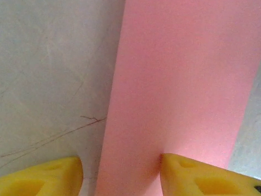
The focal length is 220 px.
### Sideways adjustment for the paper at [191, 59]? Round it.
3cm right

